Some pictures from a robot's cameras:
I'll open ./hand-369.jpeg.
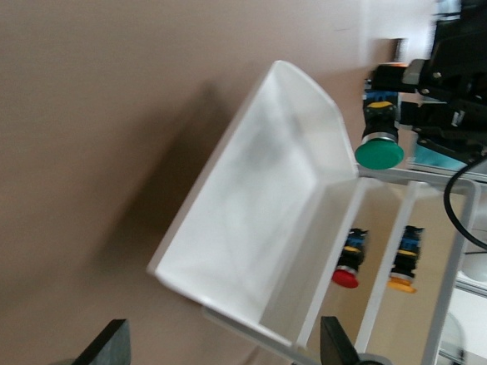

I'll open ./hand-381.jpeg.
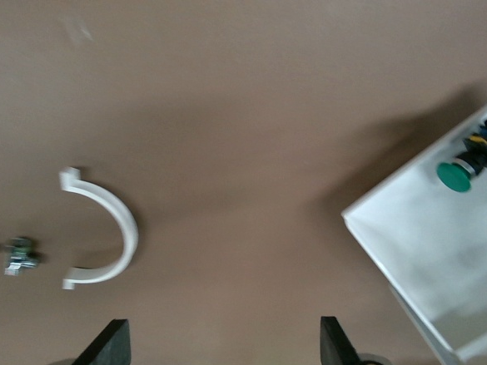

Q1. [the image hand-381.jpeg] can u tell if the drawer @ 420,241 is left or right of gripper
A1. right

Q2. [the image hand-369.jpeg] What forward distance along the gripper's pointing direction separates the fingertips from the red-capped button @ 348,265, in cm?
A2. 25

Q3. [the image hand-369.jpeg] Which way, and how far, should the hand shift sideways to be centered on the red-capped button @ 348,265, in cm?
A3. right: 14

